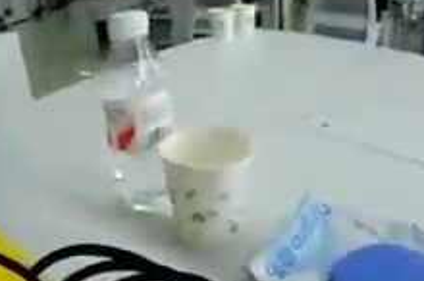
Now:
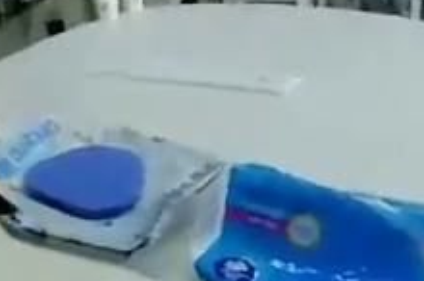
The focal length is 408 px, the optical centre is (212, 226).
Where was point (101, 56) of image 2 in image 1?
[262, 93]
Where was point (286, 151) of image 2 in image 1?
out of view
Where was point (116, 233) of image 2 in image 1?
out of view
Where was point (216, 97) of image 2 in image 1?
out of view
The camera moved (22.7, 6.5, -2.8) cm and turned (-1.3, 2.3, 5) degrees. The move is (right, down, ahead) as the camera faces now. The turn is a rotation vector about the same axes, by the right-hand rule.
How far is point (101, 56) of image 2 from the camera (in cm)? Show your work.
In image 1: (262, 93)
Lens distortion: too large to triangulate
Depth ≈ 64.3 cm
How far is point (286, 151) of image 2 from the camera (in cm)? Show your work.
In image 1: out of view, so can't triangulate
Depth ≈ 31.7 cm
